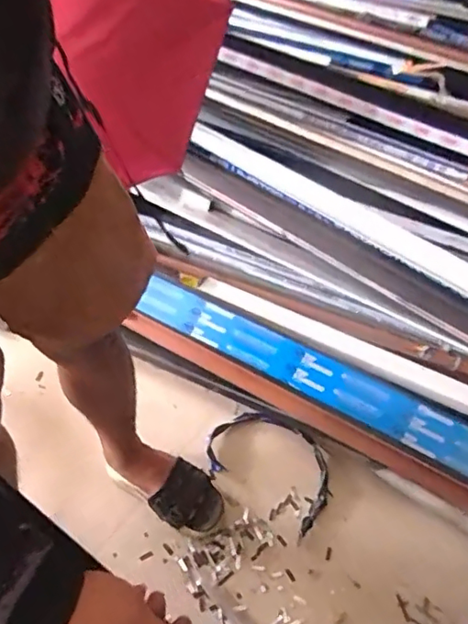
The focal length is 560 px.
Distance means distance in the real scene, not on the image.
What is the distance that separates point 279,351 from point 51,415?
551 mm

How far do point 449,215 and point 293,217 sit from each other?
1.185 feet

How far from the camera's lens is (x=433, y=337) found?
1.15m

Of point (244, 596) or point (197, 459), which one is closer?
point (244, 596)

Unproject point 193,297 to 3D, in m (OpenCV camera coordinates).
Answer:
(-0.087, -0.028, 1.186)

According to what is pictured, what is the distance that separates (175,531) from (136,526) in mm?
155

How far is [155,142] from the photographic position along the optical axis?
1326mm

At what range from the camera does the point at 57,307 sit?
2.139 feet

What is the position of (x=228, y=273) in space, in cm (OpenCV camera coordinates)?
(-1.5, -8.9, 133.4)

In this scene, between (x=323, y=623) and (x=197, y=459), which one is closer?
(x=323, y=623)

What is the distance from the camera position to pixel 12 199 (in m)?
0.53

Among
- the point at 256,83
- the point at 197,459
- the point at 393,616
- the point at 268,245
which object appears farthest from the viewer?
the point at 256,83

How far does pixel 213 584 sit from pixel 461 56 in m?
1.53

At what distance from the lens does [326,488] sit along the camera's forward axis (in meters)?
1.10

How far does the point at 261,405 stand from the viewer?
45.95 inches

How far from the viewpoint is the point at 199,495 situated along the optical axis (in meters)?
1.06

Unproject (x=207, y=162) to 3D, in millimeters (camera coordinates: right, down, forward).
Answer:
(-62, -345, 1346)

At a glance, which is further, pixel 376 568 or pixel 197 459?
pixel 197 459

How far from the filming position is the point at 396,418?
1.06 m

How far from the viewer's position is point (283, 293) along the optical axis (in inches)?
51.51

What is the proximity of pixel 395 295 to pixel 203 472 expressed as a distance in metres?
0.54

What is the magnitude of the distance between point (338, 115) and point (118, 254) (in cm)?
94.2

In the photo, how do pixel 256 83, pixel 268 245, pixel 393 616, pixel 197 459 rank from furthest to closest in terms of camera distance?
pixel 256 83 > pixel 268 245 > pixel 197 459 > pixel 393 616
